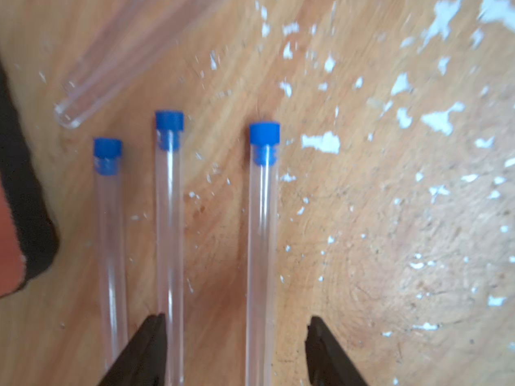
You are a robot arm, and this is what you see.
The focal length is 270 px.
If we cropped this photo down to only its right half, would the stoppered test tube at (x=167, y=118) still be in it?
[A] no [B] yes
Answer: A
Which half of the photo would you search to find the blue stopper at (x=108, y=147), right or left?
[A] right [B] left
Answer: B
